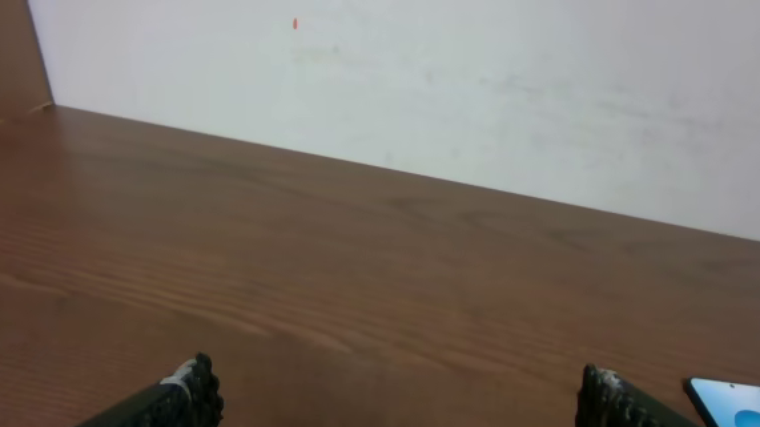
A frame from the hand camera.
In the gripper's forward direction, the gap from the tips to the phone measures 6.3 inches.
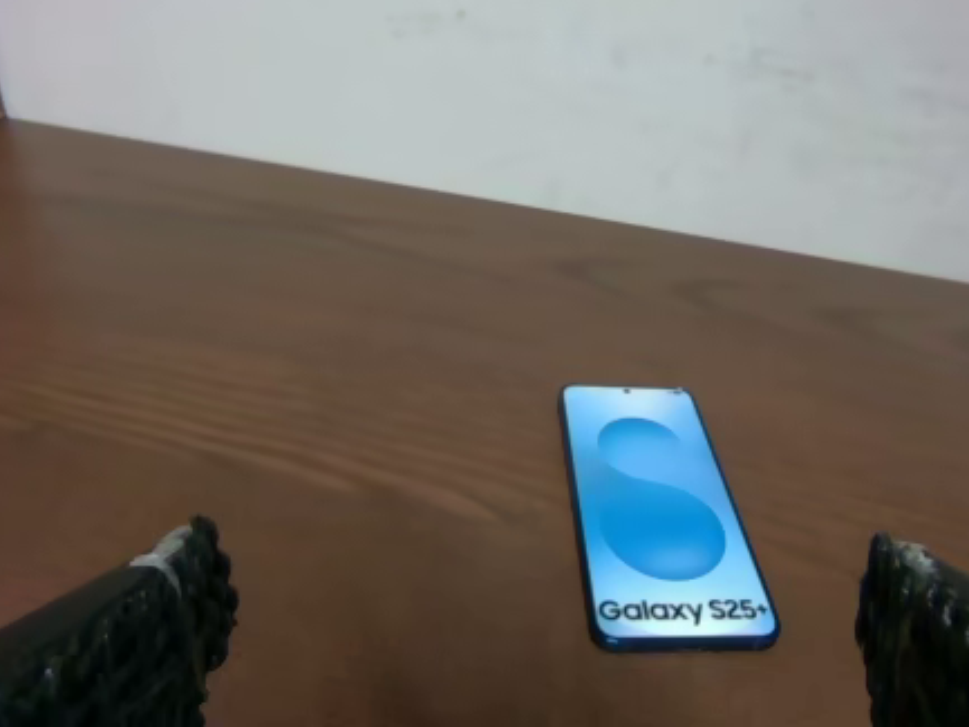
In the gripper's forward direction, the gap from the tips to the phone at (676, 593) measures 5.6 inches.
